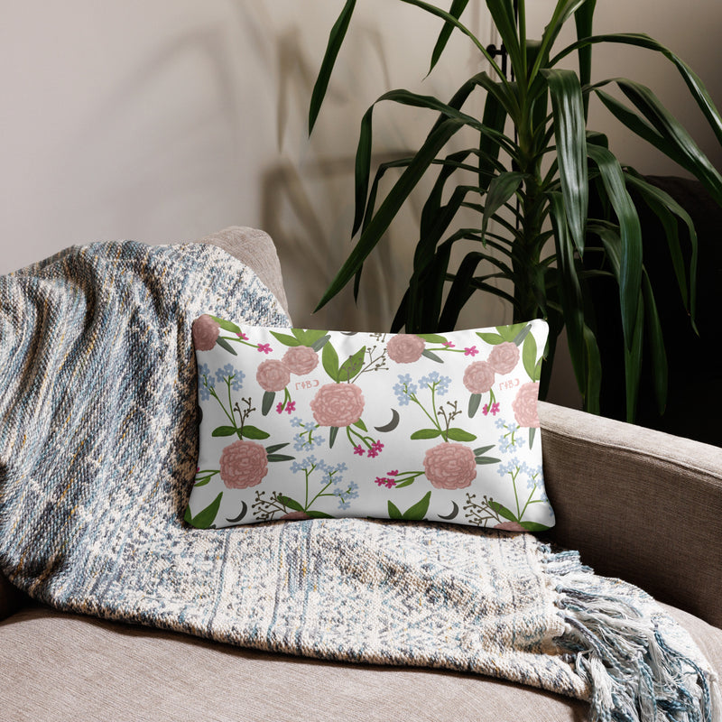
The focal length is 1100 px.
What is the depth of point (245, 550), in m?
1.558
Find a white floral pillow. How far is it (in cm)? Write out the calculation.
Pixel: (369, 426)
Opposite edges: (201, 421), (537, 429)
Apparent span = √((537 - 201)² + (429 - 421)²) = 336 px
True span ≈ 49.7 cm
Distance = focal length · true span / apparent span = 1100 · 49.7 / 336 = 162.7 cm
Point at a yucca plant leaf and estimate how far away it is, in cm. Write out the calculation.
Pixel: (626, 236)
Opposite edges: (608, 151), (630, 346)
Apparent span = √((630 - 608)² + (346 - 151)²) = 196 px
True span ≈ 32.1 cm
Distance = focal length · true span / apparent span = 1100 · 32.1 / 196 = 180.2 cm
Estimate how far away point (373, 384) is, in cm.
163.9
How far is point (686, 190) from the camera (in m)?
2.387
